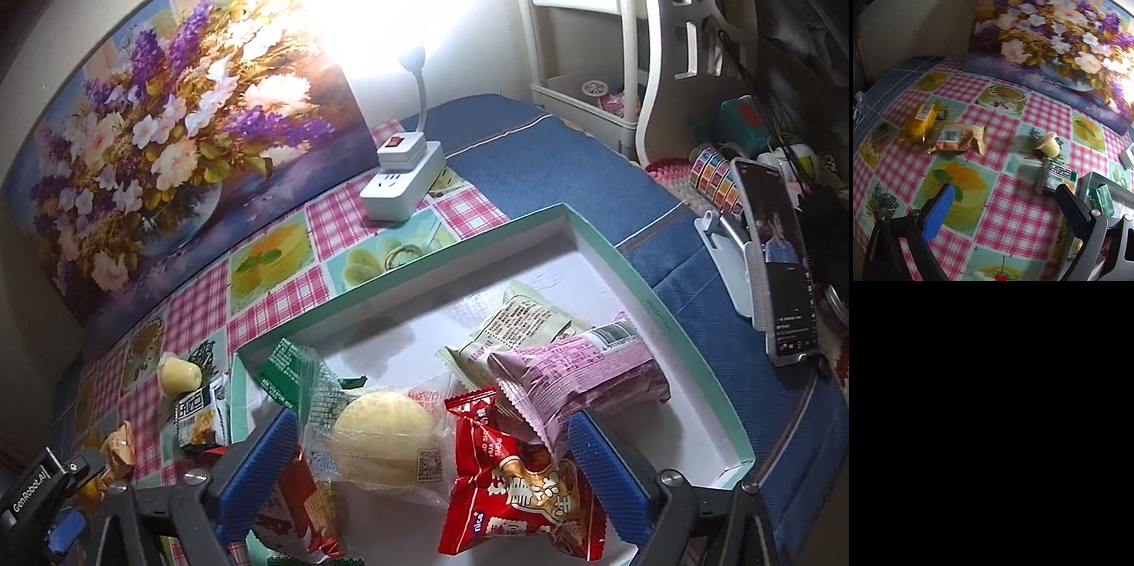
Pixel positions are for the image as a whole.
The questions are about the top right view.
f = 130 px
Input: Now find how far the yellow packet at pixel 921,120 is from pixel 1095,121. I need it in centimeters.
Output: 44.8
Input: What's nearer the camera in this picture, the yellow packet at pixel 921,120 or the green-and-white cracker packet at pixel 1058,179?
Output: green-and-white cracker packet
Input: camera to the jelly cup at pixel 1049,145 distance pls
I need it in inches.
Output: 8.4
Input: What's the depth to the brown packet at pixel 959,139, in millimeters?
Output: 208
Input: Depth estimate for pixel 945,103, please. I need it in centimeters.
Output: 29.9
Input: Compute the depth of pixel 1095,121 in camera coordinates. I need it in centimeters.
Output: 31.0
